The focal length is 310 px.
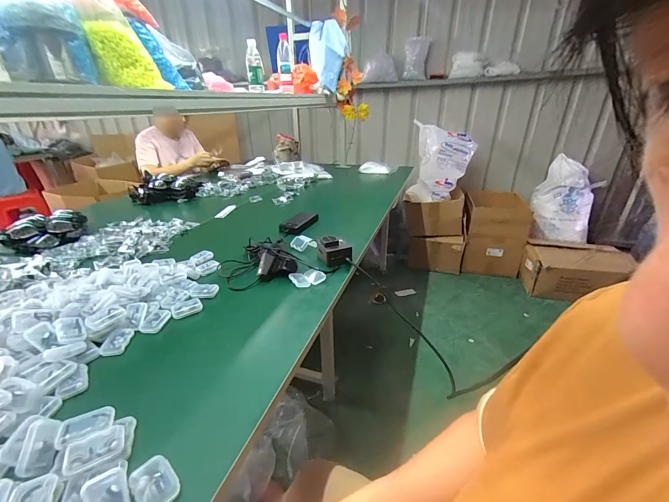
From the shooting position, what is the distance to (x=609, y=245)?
2.018 metres

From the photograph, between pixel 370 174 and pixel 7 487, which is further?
pixel 370 174

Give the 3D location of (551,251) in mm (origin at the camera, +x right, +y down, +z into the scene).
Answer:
(1261, 1, 1780)

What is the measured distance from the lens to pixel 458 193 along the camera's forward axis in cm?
216.7

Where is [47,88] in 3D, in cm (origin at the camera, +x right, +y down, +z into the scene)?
(-48.0, -27.2, 51.1)

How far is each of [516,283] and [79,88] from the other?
7.044ft

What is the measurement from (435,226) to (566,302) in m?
0.834

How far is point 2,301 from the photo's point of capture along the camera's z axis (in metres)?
0.568

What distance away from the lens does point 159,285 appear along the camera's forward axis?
66.0cm

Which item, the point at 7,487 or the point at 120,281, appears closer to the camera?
the point at 7,487

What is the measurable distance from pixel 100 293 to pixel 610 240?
2696mm

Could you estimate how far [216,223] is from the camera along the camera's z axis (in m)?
1.097

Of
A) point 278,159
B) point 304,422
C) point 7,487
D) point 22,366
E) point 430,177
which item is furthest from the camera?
point 430,177

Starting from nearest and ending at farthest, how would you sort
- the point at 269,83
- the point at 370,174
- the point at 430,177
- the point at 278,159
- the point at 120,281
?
the point at 120,281, the point at 269,83, the point at 370,174, the point at 278,159, the point at 430,177

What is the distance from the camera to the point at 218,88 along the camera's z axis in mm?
1035

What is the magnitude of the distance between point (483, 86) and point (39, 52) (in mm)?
2158

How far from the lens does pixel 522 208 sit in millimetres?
1993

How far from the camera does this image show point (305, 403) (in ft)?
3.767

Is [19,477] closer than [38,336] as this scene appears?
Yes

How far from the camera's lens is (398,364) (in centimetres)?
139.4

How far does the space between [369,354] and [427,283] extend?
758 mm

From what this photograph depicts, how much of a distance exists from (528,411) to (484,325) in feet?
5.091

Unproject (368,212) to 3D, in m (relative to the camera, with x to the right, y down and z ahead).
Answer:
(0.205, -0.233, 1.851)
